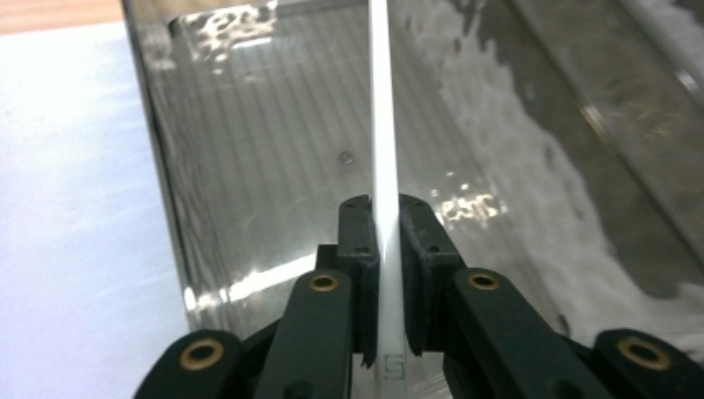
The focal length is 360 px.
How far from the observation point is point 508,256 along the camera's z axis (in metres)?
0.19

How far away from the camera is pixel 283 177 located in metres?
0.19

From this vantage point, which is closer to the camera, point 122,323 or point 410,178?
point 122,323

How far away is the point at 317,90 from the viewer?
0.22 metres

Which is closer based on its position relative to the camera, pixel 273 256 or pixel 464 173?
pixel 273 256

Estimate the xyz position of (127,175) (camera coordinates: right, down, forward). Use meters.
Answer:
(-0.115, -0.013, 0.183)

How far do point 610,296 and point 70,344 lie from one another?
257mm

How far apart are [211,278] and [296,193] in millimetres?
58

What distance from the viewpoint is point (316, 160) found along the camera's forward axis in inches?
7.79

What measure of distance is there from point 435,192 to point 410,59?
94 mm

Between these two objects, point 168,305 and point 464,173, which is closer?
point 168,305

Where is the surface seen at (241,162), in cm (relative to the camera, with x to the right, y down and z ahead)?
(-5.9, -2.0, 19.2)

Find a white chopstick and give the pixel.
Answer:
(382,125)

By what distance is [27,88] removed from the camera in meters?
0.20

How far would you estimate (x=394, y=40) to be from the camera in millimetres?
240

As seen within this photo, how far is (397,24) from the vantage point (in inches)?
9.63

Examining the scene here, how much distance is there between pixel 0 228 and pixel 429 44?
24.4cm

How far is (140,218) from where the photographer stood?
0.574 feet
